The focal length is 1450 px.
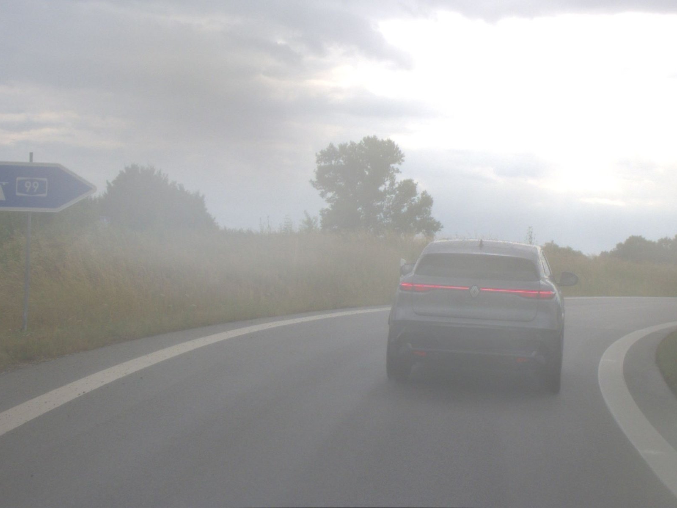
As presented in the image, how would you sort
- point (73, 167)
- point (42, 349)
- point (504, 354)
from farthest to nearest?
point (73, 167) → point (42, 349) → point (504, 354)

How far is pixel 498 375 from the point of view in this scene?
13.5 metres

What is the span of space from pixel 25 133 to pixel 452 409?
1151 centimetres

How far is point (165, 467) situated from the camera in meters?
8.98

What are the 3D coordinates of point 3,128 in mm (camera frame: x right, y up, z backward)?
(-5258, 1961, -22757)

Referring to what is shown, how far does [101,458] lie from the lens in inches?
365

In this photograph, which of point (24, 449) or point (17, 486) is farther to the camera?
point (24, 449)

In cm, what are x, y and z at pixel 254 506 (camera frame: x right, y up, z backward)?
(-46, -137, -798)

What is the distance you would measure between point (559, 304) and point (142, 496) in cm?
637

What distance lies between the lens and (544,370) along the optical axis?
1334 cm

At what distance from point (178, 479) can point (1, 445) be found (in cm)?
165

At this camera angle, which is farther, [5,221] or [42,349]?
[5,221]

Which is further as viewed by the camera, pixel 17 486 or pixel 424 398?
pixel 424 398

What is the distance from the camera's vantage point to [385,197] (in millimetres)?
13580

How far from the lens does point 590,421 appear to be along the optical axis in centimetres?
1316

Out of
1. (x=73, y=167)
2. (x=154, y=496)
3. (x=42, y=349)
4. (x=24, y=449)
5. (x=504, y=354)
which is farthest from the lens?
(x=73, y=167)

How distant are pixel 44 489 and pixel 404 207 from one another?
6156 mm

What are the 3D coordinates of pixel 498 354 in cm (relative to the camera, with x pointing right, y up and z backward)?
(148, -93, -1346)

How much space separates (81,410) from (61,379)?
6.97 feet

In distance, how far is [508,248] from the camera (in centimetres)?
1347

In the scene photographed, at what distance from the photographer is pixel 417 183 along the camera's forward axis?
13.5 meters

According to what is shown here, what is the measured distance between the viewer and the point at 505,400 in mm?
13487

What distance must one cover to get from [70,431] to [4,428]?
18.6 inches
